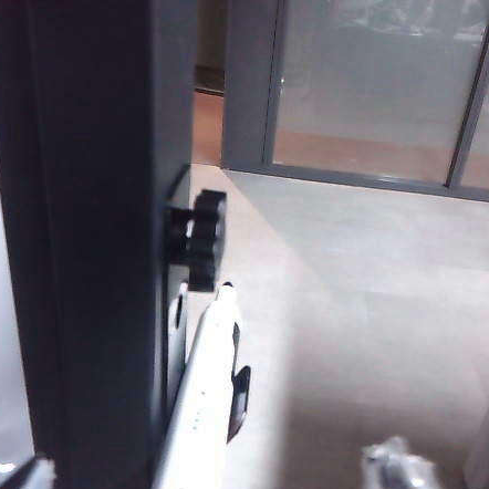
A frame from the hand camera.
[request] With a tolerance of 0.9 cm, is the gripper pointed at the white pen-like stick at (201, 408)? Answer yes or no.
[reply] No
[request] how far forward must the claw go to be level with the white pen-like stick at (201, 408)
[centimetres]
[reply] 3.1 cm
